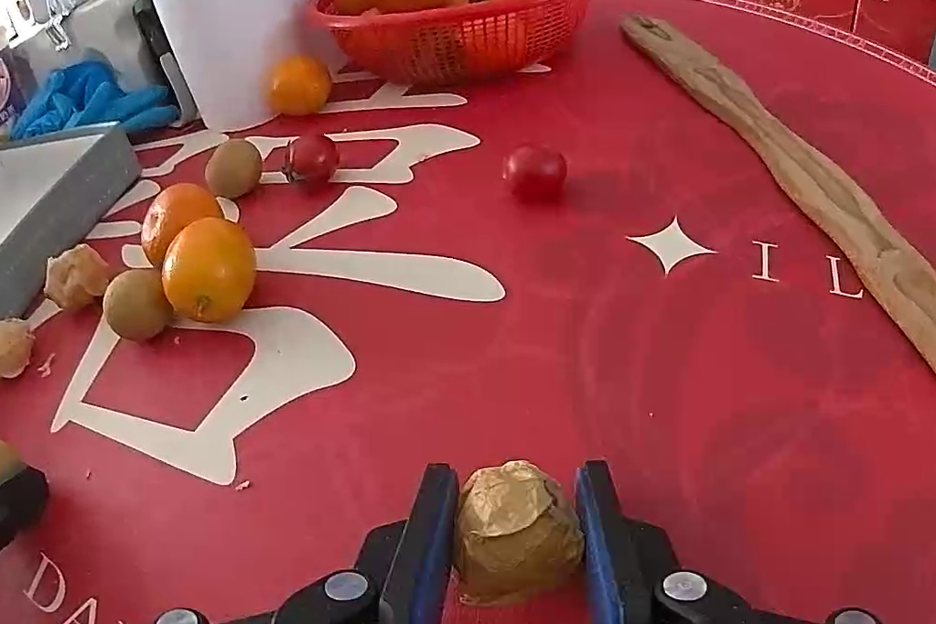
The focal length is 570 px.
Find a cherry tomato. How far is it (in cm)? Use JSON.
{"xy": [534, 172], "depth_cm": 18.9}
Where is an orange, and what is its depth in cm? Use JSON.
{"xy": [209, 272], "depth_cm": 15.7}
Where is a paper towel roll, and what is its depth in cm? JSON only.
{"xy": [229, 11], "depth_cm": 22.6}
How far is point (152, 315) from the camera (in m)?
0.17
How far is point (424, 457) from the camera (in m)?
0.14
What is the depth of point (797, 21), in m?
0.32
